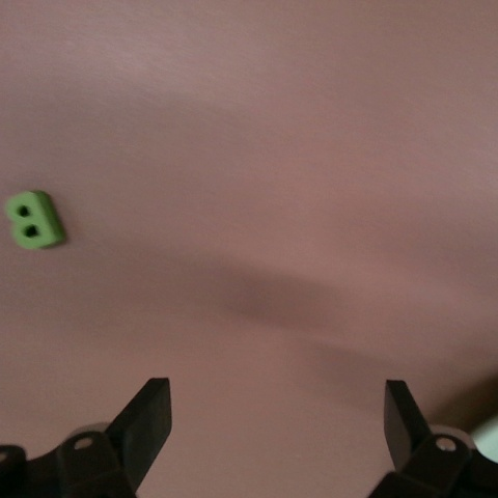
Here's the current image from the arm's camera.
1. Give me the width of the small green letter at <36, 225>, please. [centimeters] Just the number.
2.6
